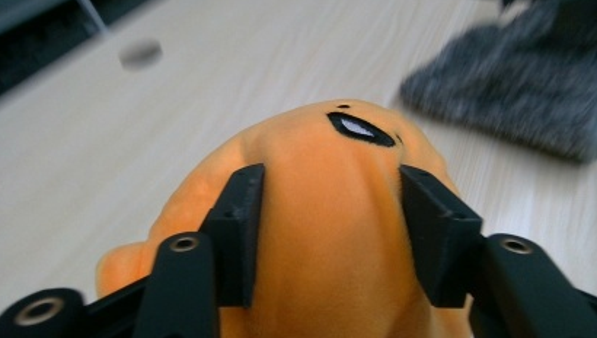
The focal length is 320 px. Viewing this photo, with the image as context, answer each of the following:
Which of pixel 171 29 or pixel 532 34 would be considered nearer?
pixel 532 34

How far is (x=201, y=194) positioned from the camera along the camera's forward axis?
0.123 metres

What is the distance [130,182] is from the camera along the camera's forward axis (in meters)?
0.260

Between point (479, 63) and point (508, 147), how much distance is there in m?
0.068

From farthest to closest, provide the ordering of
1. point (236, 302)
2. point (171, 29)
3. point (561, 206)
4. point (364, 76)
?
point (171, 29) → point (364, 76) → point (561, 206) → point (236, 302)

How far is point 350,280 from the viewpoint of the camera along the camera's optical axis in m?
0.085

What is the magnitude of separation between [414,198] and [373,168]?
0.049 ft

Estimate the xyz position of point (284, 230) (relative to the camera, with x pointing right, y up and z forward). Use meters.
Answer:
(-0.004, -0.018, 0.090)

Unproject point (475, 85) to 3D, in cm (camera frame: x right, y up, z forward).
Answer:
(13.1, 6.2, 23.2)

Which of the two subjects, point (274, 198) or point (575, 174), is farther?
point (575, 174)

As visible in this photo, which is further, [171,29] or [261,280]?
[171,29]

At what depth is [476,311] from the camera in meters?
0.071

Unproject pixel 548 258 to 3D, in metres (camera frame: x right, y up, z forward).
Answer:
(0.050, -0.018, 0.063)

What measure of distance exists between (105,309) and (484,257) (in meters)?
0.078

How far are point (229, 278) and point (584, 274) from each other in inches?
8.30

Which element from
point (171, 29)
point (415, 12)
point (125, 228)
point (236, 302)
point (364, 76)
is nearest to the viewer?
point (236, 302)

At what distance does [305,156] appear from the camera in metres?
0.098

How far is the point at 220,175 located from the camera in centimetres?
12.8

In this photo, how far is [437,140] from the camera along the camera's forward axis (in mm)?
248

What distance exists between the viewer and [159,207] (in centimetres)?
24.2

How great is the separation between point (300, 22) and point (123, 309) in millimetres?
376

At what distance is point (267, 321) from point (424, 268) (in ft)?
0.148

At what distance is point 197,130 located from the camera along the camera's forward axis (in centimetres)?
28.7
